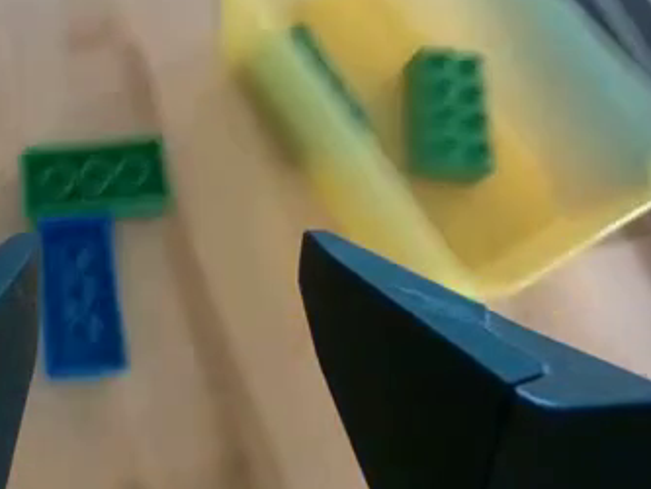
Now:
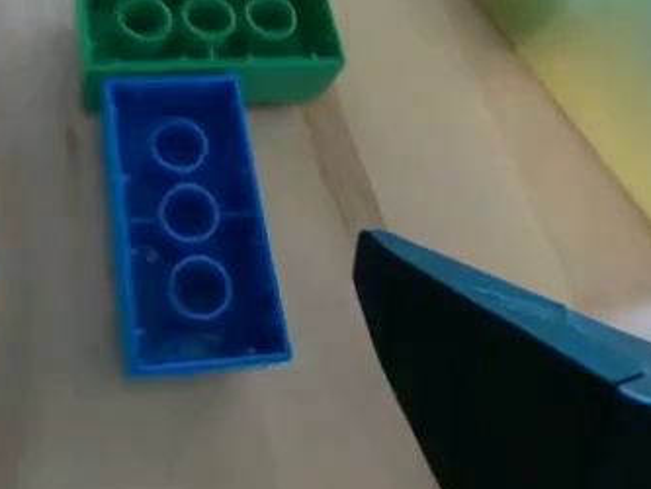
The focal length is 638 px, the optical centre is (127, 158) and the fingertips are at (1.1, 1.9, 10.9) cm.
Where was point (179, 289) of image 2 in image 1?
[73, 334]
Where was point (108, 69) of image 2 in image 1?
[39, 210]
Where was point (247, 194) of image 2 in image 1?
[110, 281]
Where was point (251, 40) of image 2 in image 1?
[120, 185]
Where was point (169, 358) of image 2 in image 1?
[66, 370]
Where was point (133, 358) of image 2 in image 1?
[50, 370]
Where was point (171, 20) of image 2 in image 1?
[74, 178]
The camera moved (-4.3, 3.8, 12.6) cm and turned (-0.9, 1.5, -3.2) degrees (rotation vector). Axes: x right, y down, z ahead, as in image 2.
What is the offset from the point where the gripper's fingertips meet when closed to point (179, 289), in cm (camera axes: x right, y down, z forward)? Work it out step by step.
Same point in image 1: (73, 334)
Lens distortion: small
Without the rotation = (73, 334) rotated by (0.9, -1.5, 3.2) degrees = (47, 320)
Parallax in x = 47 - 179 = -132 px
Pixels from centre = 47 - 127 = -80 px
Depth = (focal length · move right - pixels from centre · move ahead) / parallax = (638 · (-4.3) - (-80) · 12.6) / (-132) = (-2743.4 - (-1008)) / (-132) = -1735.4 / (-132) = 13.1 cm
Right of the camera = (x - centre x) · depth / focal length = (179 - 127) · 13.1 / 638 = 1.1 cm
Down from the camera = (y - centre y) · depth / focal length = (289 - 158) · 13.1 / 638 = 2.7 cm
Offset = (right, down, depth) - fingertips = (1.1, 2.7, 13.1) - (1.1, 1.9, 10.9) = (0.0, 0.8, 2.2) cm
Between the fingers? no
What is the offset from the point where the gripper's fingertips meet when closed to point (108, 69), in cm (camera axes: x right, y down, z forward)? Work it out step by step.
Same point in image 1: (39, 210)
Lens distortion: small
Without the rotation = (39, 210) rotated by (0.9, -1.5, 3.2) degrees = (20, 195)
Parallax in y = 195 - 69 = 126 px
Pixels from centre = 195 - 158 = 37 px
Depth = (focal length · move down - pixels from centre · move ahead) / parallax = (638 · 3.8 - 37 · 12.6) / 126 = (2424.4 - 466.2) / 126 = 1958.2 / 126 = 15.5 cm
Right of the camera = (x - centre x) · depth / focal length = (108 - 127) · 15.5 / 638 = -0.5 cm
Down from the camera = (y - centre y) · depth / focal length = (69 - 158) · 15.5 / 638 = -2.2 cm
Offset = (right, down, depth) - fingertips = (-0.5, -2.2, 15.5) - (1.1, 1.9, 10.9) = (-1.6, -4.1, 4.6) cm
Between the fingers? no
